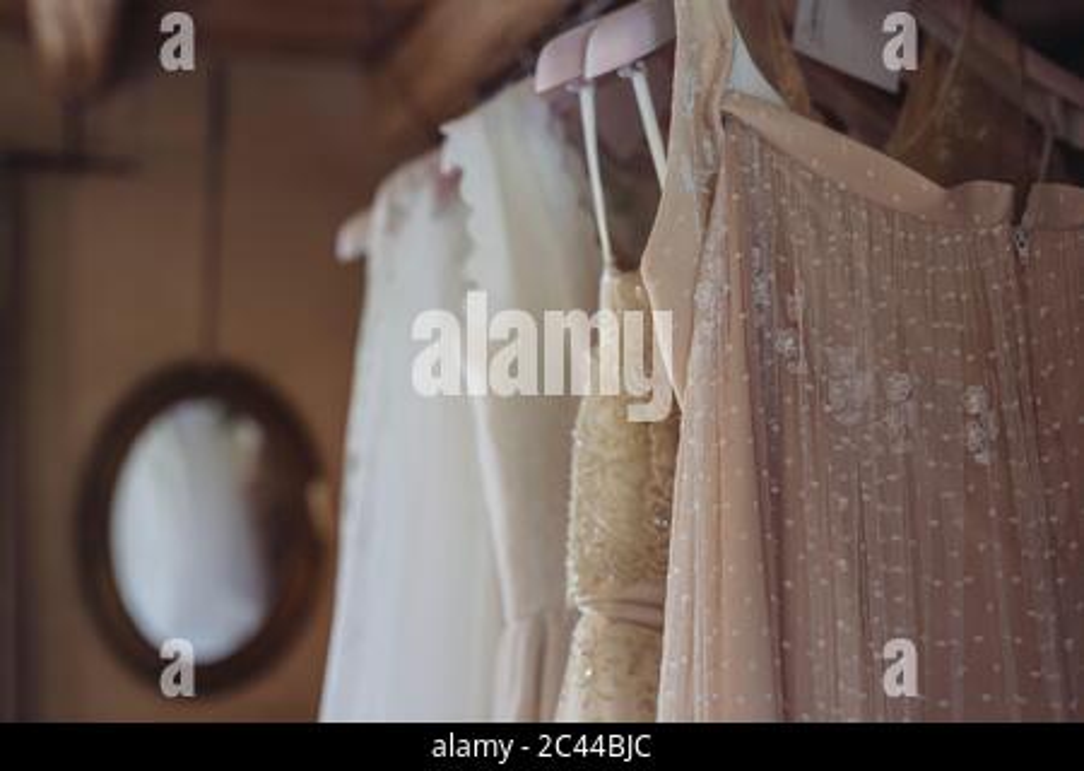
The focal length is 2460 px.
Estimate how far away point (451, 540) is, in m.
2.45
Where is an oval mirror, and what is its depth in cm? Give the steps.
Pixel: (201, 521)
Edges: (201, 687), (203, 367)
Apparent span = sqrt((203 - 201)^2 + (687 - 367)^2) = 320 px
Actual span ≈ 39.2 cm
Distance = focal length * actual span / apparent span = 2460 * 39.2 / 320 = 301.4 cm
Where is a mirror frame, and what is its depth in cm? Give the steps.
Pixel: (102, 516)
Edges: (184, 365), (210, 692)
Apparent span = sqrt((210 - 184)^2 + (692 - 365)^2) = 328 px
Actual span ≈ 40.4 cm
Distance = focal length * actual span / apparent span = 2460 * 40.4 / 328 = 303.0 cm
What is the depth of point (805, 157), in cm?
198.1
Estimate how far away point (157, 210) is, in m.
3.07
